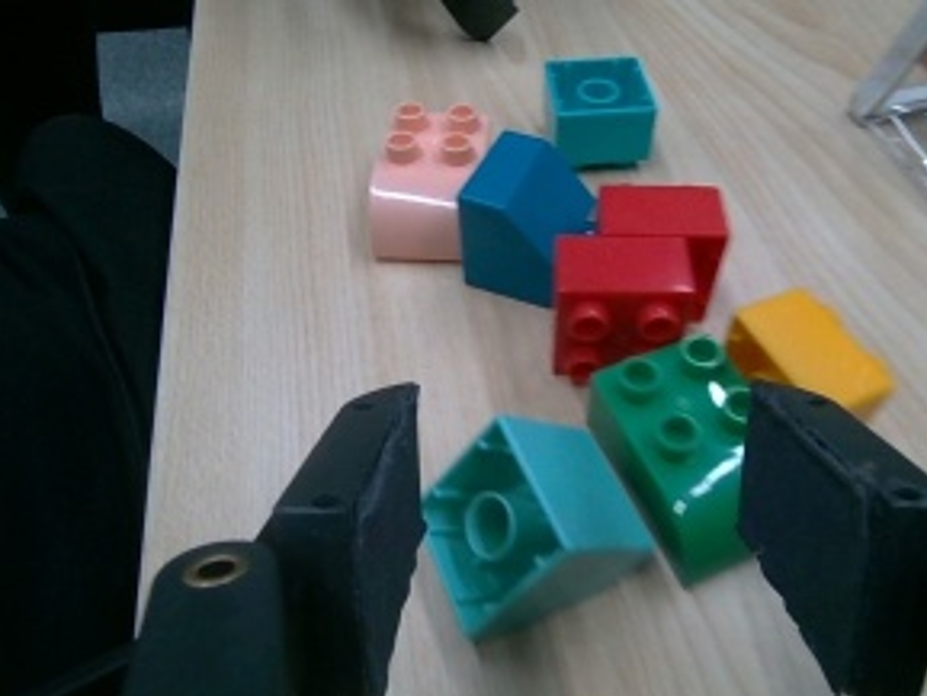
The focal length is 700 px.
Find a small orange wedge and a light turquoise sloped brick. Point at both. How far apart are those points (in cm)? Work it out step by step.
Small orange wedge: at (813, 351), depth ≈ 14.7 cm
Light turquoise sloped brick: at (537, 521), depth ≈ 13.2 cm
Gap in the image plane ≈ 6.7 cm
Depth gap = 14.7 − 13.2 = 1.5 cm
Total distance = √(gap in the image plane² + depth gap²) = √(6.7² + 1.5²) = 6.9 cm
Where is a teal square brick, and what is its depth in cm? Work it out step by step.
Position in the image: (601, 107)
Opposite edges: (550, 115), (656, 108)
Size in the image = √((656 − 550)² + (115 − 108)²) = 106 px
Physical size ≈ 3.3 cm
Distance = focal length × physical size ÷ size in the image = 700 × 3.3 ÷ 106 = 21.8 cm
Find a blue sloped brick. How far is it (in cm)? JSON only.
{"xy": [524, 213], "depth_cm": 17.9}
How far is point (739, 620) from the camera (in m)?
0.146
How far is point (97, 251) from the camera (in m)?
0.250
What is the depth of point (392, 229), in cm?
19.9
